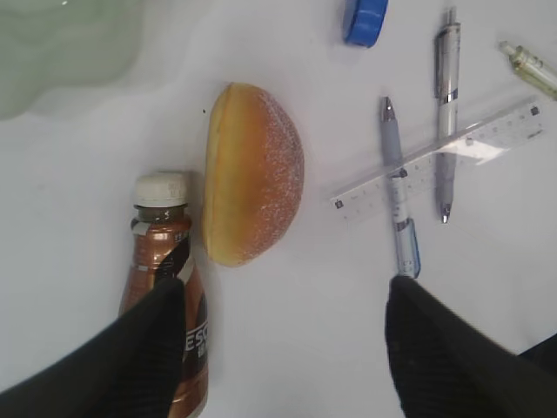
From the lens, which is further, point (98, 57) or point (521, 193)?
point (521, 193)

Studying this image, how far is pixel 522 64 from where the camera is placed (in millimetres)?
294

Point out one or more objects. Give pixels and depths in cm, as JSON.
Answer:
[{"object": "blue sharpener", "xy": [365, 19], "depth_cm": 26.1}, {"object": "bun", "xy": [253, 174], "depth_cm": 24.4}, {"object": "bottle", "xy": [166, 252], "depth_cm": 26.4}]

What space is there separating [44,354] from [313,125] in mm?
258

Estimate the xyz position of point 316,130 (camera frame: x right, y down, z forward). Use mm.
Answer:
(26, -46, 301)

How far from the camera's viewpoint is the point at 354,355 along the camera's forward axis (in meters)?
0.336

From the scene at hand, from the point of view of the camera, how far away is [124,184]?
298 millimetres

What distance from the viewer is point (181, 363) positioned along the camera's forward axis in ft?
0.375

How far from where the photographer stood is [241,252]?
26.2cm

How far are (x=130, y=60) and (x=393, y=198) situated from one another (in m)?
0.203

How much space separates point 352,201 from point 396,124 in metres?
0.061

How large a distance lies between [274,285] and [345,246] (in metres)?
0.061

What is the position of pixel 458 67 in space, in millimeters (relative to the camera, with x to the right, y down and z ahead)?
(122, -87, 295)

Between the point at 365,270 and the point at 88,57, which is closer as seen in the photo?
the point at 88,57

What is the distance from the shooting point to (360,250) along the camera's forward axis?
1.047 feet

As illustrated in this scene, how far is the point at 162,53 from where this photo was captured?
0.285 meters

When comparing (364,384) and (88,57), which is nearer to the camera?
(88,57)

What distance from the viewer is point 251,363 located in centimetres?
33.0
